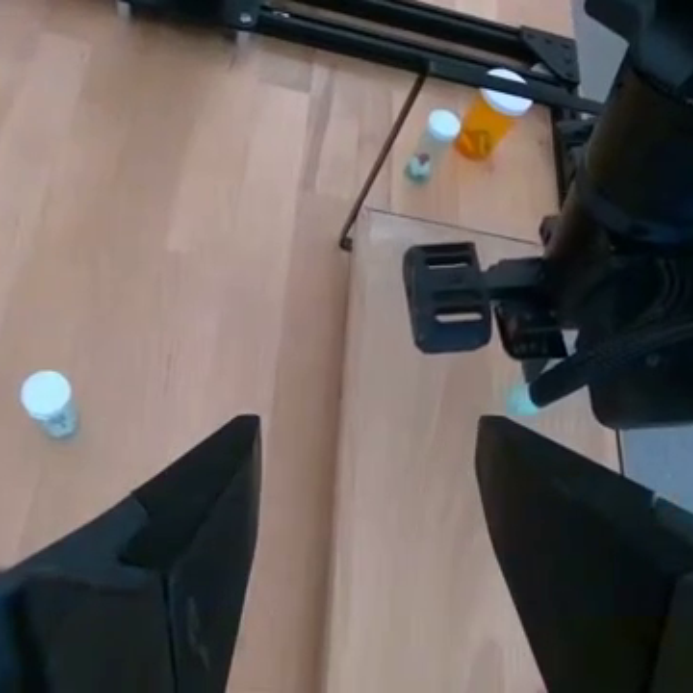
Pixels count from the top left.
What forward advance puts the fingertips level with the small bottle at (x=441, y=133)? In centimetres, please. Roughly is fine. Around 43 cm forward.
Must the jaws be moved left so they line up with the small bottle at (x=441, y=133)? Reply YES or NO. NO.
